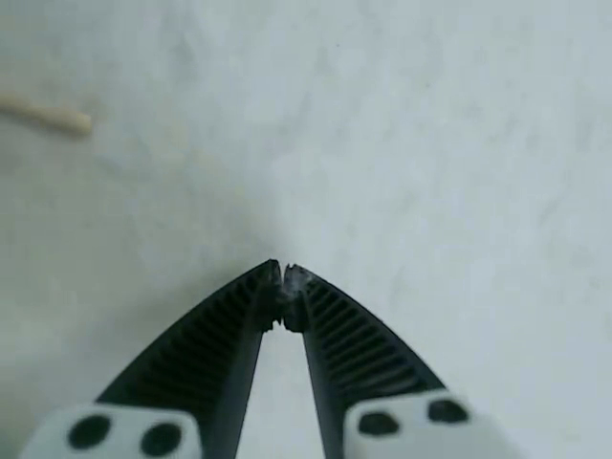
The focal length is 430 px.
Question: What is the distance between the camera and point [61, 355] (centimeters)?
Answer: 13.1

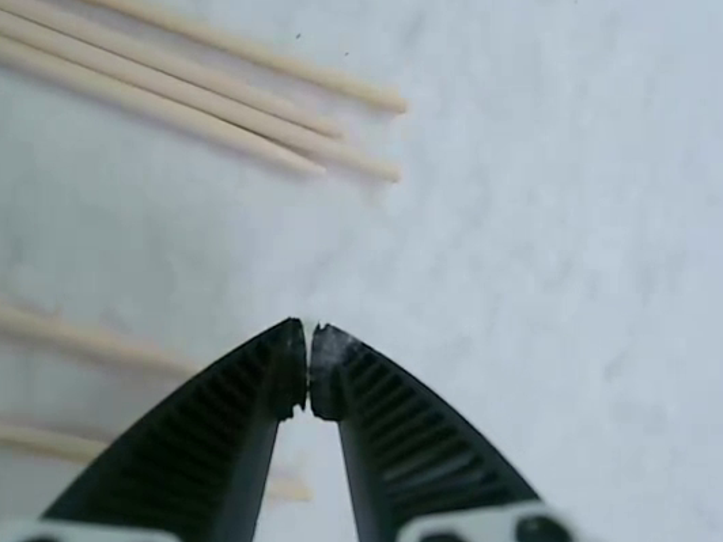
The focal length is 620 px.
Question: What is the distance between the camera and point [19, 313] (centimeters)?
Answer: 14.8

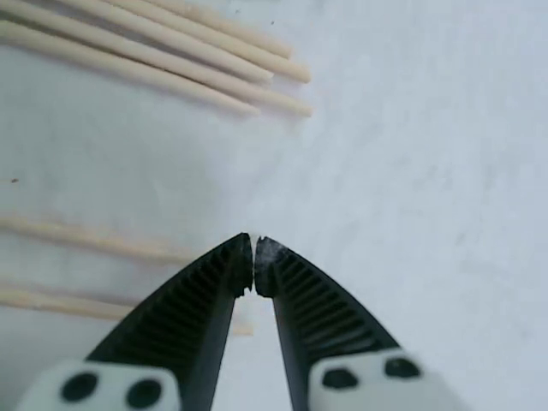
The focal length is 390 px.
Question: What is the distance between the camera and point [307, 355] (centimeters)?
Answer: 8.6

